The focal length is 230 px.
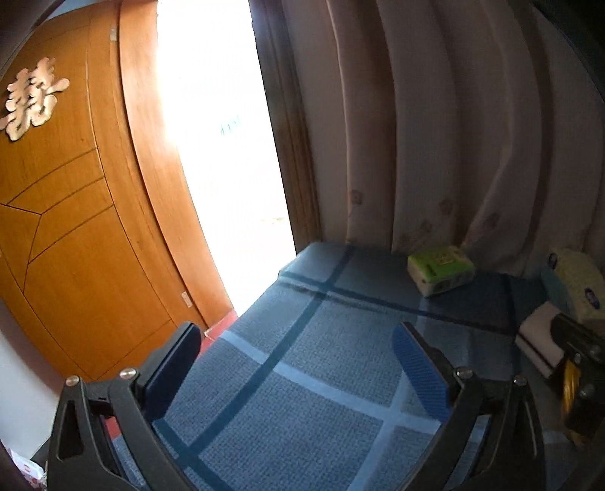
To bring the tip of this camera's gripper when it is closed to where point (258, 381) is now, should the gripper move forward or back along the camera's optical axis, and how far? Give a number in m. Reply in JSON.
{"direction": "forward", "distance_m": 0.032}

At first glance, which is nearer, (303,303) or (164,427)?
(164,427)

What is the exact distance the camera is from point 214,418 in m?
0.13

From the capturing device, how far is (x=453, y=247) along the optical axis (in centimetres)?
22.0

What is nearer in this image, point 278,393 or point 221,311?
point 278,393

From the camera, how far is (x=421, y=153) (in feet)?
0.61

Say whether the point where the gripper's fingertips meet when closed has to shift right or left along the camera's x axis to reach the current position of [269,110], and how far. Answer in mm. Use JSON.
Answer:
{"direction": "left", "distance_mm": 40}

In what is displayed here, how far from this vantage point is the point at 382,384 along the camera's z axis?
0.14m

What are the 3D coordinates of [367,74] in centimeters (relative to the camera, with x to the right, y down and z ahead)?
(6.7, -17.1, 15.9)

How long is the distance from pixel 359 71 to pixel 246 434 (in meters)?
0.31

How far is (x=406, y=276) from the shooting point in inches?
9.25

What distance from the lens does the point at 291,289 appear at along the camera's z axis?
25.2 cm

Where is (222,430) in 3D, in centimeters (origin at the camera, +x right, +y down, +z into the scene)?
(-5.3, 12.3, 12.6)

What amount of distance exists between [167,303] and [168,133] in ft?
2.53

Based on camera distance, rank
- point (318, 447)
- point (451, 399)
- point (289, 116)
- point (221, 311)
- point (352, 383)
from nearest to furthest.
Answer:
point (451, 399) → point (318, 447) → point (352, 383) → point (289, 116) → point (221, 311)

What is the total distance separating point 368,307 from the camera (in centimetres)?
21.0

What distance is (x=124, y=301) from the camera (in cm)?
76.2

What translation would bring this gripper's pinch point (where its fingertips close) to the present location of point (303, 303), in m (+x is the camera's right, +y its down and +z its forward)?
(0.008, 0.011, 0.101)

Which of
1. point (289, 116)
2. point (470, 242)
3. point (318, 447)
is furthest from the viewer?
point (289, 116)

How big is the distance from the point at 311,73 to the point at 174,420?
401mm

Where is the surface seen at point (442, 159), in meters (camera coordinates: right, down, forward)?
(0.145, -0.097, 0.182)

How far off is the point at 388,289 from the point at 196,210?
39.97 inches

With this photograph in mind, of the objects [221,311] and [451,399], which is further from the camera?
[221,311]

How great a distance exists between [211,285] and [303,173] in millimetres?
1005

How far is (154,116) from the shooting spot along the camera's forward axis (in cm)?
71.3

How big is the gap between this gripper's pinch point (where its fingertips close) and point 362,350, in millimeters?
80

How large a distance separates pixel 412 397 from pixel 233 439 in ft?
0.42
